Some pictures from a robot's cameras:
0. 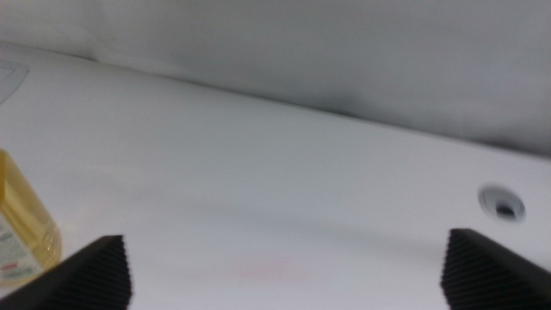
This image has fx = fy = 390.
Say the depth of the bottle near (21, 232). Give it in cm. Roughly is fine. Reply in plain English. The depth is 31 cm.
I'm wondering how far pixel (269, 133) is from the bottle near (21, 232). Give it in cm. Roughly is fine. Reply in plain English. About 31 cm, straight-line.
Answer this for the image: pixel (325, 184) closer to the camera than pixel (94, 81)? yes
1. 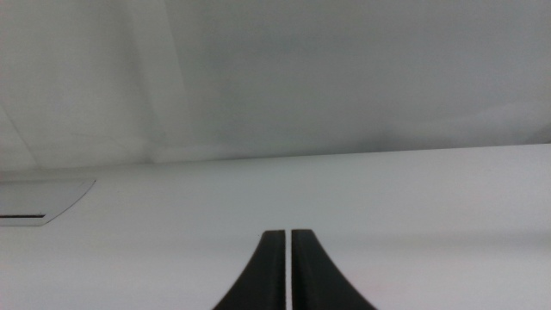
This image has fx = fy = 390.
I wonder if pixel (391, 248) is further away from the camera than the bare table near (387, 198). no
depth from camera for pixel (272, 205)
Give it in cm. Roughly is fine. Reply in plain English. Close to 50 cm.
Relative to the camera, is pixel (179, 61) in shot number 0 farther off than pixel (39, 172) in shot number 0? yes
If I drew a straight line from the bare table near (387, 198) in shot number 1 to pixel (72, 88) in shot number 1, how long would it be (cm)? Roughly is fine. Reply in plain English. Close to 50 cm.
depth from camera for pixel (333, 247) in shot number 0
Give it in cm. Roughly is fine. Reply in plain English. I'd say 42 cm.
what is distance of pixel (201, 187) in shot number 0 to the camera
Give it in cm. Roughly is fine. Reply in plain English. Pixel (201, 187) in shot number 0 sits about 46 cm away.
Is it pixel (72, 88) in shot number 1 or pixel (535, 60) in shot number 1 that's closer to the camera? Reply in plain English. Pixel (535, 60) in shot number 1, it seems.
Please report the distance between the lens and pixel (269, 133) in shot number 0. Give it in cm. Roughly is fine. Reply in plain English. Around 53 cm.
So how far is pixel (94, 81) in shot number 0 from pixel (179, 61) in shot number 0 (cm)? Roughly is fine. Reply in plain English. Roughly 13 cm in a straight line.
